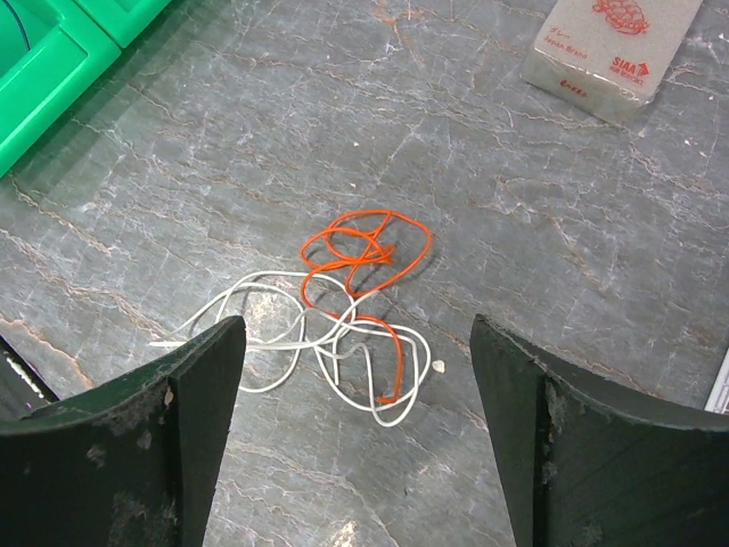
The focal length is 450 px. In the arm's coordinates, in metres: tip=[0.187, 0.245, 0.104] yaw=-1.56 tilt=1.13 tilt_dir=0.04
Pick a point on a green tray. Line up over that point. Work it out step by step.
Green tray: at (43, 79)
Where the gripper would land: (367, 350)
Error right in the image ≈ -0.172 m
Error up in the image ≈ 0.143 m
Image right, in the arm's axes = (cos(yaw), sin(yaw)) = (cos(-1.56), sin(-1.56)) = (0.011, -1.000)
Image up, in the arm's axes = (-sin(yaw), cos(yaw)) = (1.000, 0.011)
Move = error right × image right + error up × image up = -0.172 × (0.011, -1.000) + 0.143 × (1.000, 0.011) = (0.141, 0.174) m
Goal = tip + move = (0.187, 0.245) + (0.141, 0.174) = (0.328, 0.419) m
Distance to move = √(0.141² + 0.174²) = 0.224 m
Already lined up (within 0.02 m)? 0.224 ≥ 0.02, so no
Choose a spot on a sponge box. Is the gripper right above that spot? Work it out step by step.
Sponge box: at (600, 54)
Where the gripper would land: (367, 350)
Error right in the image ≈ 0.129 m
Error up in the image ≈ 0.153 m
Image right, in the arm's axes = (cos(yaw), sin(yaw)) = (cos(-1.56), sin(-1.56)) = (0.011, -1.000)
Image up, in the arm's axes = (-sin(yaw), cos(yaw)) = (1.000, 0.011)
Move = error right × image right + error up × image up = 0.129 × (0.011, -1.000) + 0.153 × (1.000, 0.011) = (0.154, -0.127) m
Goal = tip + move = (0.187, 0.245) + (0.154, -0.127) = (0.341, 0.118) m
Distance to move = √(0.154² + (-0.127)²) = 0.200 m
Lined up (within 0.02 m)? 0.200 ≥ 0.02, so no
